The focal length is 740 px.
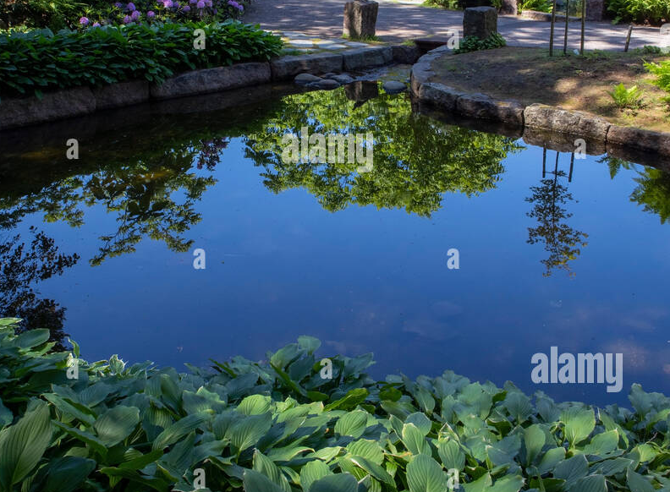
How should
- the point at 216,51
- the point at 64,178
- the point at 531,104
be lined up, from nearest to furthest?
the point at 64,178 → the point at 531,104 → the point at 216,51

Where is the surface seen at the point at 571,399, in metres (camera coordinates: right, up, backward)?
(1.12, -0.73, -3.61)

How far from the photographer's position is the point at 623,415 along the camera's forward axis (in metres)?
2.67

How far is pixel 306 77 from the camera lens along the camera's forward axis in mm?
10466

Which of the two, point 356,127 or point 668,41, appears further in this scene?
point 668,41

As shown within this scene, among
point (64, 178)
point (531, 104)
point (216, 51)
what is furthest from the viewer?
point (216, 51)

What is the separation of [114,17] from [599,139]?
22.0 feet

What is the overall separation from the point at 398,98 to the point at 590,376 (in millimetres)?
6503

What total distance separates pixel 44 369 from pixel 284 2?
50.0ft

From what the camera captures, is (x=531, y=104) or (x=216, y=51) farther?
(x=216, y=51)

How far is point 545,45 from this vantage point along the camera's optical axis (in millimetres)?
11344

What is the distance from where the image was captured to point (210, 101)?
9.45 metres

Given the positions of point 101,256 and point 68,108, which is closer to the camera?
point 101,256

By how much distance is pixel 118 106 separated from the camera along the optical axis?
29.4ft

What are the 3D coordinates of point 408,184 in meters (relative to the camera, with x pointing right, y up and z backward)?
(0.65, 0.55, -6.55)

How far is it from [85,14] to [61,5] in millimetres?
348

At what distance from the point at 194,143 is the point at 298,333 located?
419 centimetres

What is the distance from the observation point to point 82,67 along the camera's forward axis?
27.9ft

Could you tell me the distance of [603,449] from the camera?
2.15 metres

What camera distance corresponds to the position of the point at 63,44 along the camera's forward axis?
842cm

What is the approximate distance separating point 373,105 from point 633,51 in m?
3.66

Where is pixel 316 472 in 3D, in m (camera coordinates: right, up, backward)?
(-0.04, -0.50, -1.70)

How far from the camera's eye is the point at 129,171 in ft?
22.7
